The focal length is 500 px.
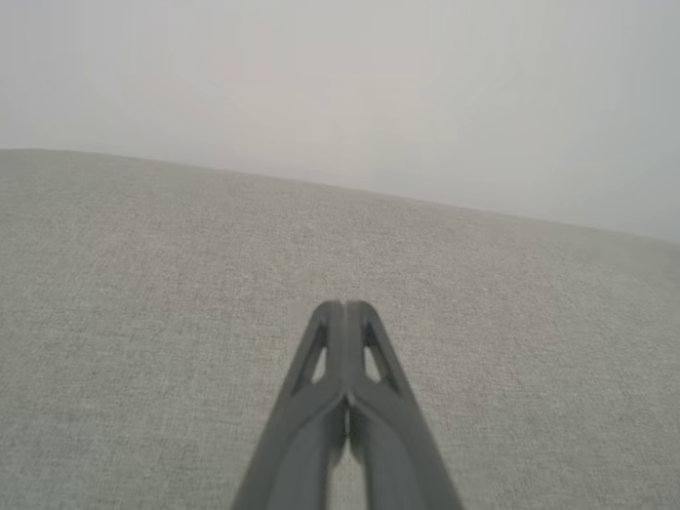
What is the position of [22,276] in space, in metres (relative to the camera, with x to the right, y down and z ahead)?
(-0.191, 0.013, 0.302)

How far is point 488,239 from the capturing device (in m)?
0.431

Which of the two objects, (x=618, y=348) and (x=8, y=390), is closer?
(x=8, y=390)

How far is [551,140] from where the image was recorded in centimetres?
65.5

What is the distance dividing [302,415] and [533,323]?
0.944ft

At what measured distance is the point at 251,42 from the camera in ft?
1.909

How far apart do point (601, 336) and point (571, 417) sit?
3.43 inches

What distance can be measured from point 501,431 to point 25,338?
0.252 metres

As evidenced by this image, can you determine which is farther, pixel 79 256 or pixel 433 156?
pixel 433 156

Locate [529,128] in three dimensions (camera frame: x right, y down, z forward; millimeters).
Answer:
(249, -166, 646)

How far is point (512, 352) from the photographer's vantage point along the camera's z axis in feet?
0.989

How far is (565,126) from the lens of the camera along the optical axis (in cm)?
64.4

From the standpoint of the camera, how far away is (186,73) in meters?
0.597

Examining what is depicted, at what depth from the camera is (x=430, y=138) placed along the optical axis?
0.648 meters

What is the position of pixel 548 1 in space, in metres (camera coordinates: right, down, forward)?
(0.239, -0.291, 0.563)

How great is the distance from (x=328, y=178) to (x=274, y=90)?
5.14 inches

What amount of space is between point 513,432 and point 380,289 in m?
0.124

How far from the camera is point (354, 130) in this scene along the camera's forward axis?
0.641 metres

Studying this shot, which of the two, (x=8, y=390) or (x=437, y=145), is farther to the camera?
(x=437, y=145)

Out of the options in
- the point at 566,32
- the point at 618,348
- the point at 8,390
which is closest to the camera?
the point at 8,390

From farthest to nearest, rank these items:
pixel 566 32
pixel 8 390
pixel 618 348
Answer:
pixel 566 32
pixel 618 348
pixel 8 390

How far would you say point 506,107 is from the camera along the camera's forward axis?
2.064 ft

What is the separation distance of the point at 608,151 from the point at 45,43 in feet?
2.343
